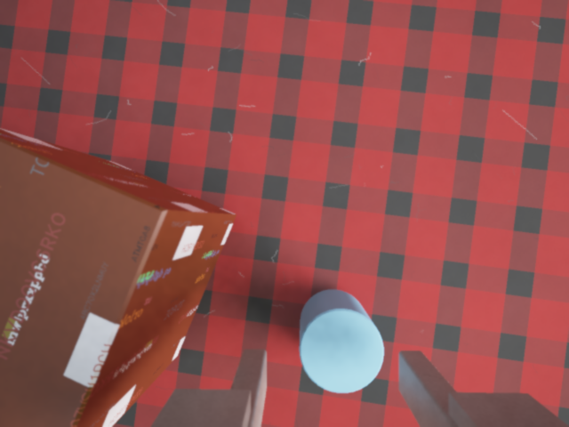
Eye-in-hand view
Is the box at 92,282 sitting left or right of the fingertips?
left
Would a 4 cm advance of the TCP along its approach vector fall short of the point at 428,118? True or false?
true
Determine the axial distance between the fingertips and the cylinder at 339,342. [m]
0.015 m
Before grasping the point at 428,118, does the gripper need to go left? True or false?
false
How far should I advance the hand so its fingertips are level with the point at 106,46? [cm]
6.1 cm
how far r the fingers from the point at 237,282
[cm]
7.0 cm
